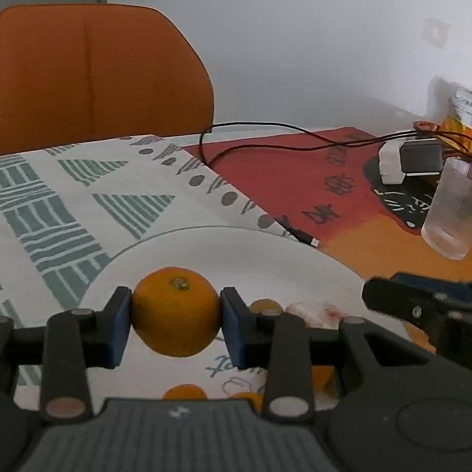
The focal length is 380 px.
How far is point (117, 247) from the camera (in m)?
0.300
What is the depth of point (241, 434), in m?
0.052
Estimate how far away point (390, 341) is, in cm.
8.0
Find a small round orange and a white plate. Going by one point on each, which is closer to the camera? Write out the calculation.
Small round orange: at (174, 308), depth ≈ 13.4 cm
White plate: at (262, 264), depth ≈ 27.0 cm
Comparison: 13.4 < 27.0
Closer to the camera: small round orange
